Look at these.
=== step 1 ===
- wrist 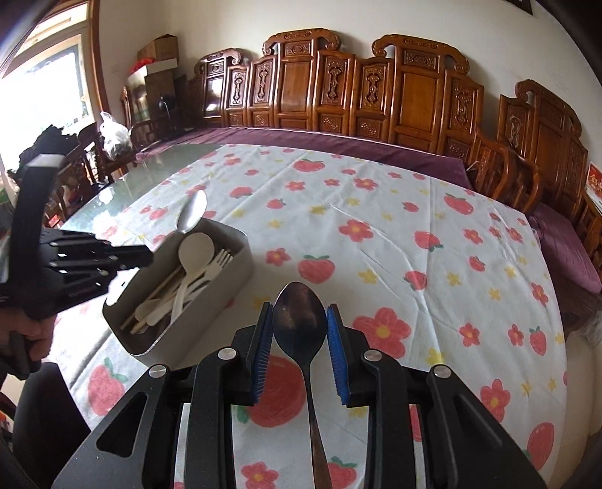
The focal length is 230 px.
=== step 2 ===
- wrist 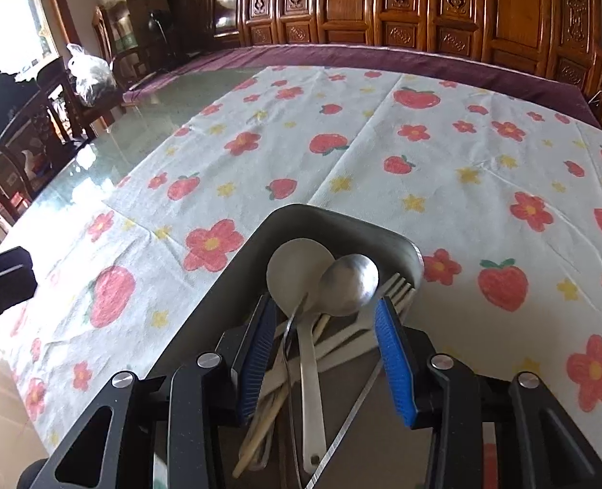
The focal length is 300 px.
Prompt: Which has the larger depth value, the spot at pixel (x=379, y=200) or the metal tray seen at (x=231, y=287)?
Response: the spot at pixel (x=379, y=200)

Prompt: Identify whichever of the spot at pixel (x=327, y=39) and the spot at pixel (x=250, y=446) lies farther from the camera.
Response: the spot at pixel (x=327, y=39)

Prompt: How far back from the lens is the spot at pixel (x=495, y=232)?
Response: 240 mm

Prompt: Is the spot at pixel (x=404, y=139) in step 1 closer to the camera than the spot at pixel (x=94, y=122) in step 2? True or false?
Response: true

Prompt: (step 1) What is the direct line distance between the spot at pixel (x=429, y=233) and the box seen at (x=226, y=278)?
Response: 338 mm

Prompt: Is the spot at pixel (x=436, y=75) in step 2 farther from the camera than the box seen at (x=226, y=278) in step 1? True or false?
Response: true

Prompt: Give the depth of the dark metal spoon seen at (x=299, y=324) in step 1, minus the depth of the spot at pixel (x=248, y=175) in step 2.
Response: -248 mm

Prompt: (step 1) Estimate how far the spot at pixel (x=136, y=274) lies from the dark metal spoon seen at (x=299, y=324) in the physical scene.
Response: 269 mm

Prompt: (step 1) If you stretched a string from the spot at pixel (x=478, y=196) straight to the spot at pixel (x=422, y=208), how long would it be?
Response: 235 mm

